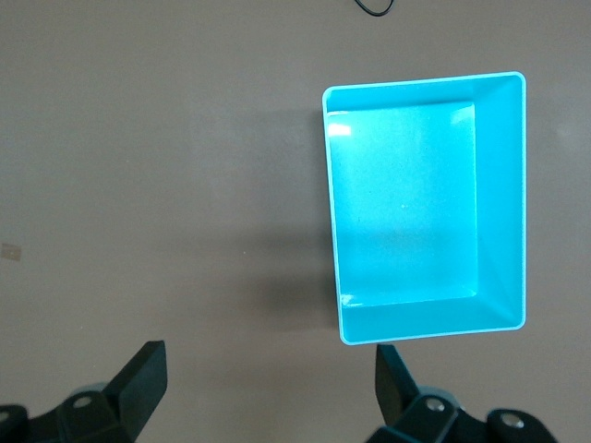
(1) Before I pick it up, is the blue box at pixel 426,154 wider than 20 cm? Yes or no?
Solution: yes
